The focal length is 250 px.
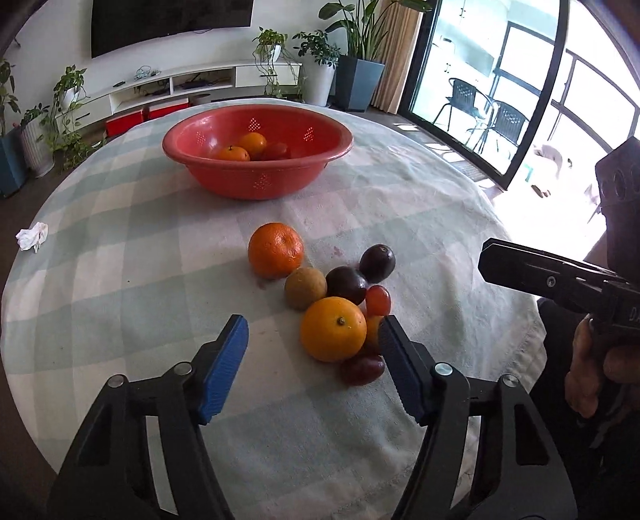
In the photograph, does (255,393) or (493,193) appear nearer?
(255,393)

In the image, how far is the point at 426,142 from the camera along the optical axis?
2026mm

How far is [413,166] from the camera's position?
13.80 inches

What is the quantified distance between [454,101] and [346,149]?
9.549 feet

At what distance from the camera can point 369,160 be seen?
1.098 ft

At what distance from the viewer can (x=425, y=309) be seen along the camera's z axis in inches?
7.02

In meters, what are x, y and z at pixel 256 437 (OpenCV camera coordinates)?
(-0.030, 0.098, 0.106)

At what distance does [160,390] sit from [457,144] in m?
2.79

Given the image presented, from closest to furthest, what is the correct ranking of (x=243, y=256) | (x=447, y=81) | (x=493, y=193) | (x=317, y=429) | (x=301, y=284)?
(x=317, y=429), (x=301, y=284), (x=243, y=256), (x=493, y=193), (x=447, y=81)

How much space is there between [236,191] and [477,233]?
0.925 feet

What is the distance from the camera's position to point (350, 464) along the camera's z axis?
10.0 cm

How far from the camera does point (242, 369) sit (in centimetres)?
13.2

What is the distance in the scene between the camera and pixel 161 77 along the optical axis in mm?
1372

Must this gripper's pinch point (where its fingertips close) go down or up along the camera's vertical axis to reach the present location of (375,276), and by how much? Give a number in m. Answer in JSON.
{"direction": "up", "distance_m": 0.020}

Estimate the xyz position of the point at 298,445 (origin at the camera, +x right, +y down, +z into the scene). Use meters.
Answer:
(-0.008, 0.102, 0.106)

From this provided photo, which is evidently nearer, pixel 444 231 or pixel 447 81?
pixel 444 231

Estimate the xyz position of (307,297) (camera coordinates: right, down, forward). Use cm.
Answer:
(-0.3, 2.5, 15.3)

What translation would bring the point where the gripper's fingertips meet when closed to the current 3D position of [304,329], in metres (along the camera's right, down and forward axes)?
(-0.004, 0.005, 0.002)

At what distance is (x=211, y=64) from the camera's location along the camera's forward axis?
1.61m

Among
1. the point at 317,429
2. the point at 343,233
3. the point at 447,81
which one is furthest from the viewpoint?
the point at 447,81

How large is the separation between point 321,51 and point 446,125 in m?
1.60

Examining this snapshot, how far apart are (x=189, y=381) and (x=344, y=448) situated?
3.86 inches

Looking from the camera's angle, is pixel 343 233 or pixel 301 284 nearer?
pixel 301 284

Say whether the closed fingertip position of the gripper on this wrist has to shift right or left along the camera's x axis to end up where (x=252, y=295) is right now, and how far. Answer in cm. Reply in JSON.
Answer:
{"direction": "left", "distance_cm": 4.1}

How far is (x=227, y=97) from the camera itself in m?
2.01

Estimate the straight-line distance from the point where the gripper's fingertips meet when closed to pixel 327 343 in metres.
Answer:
0.01

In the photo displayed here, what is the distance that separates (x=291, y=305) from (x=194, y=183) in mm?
181
